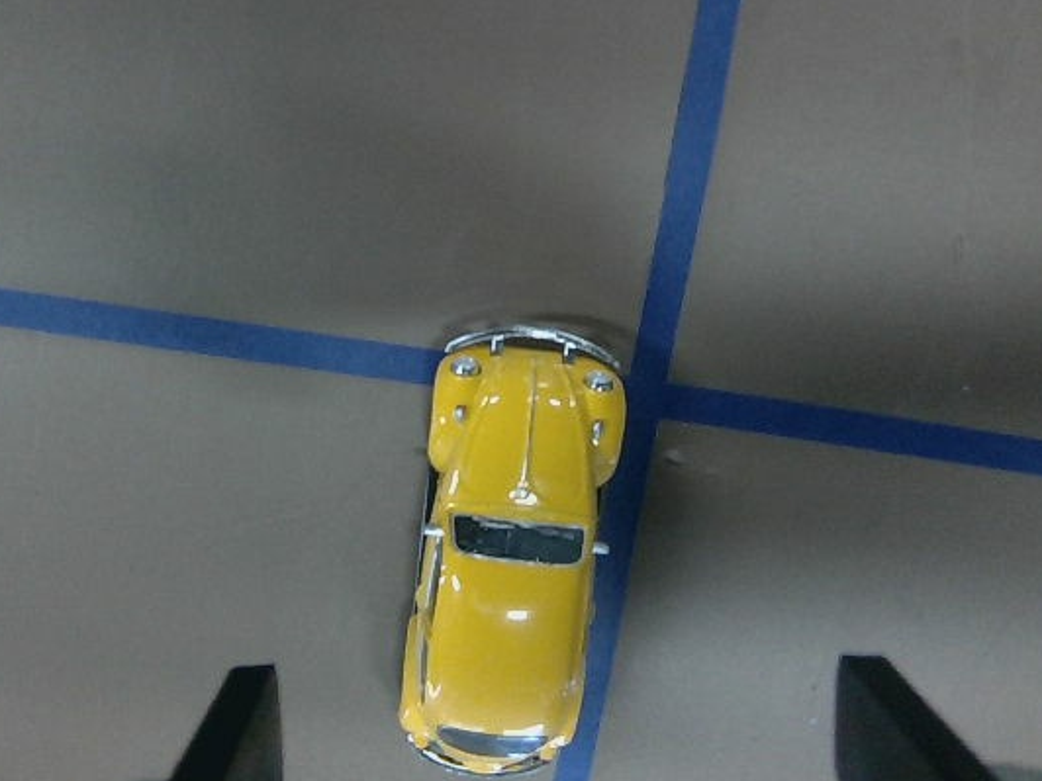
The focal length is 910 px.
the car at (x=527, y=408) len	4.5in
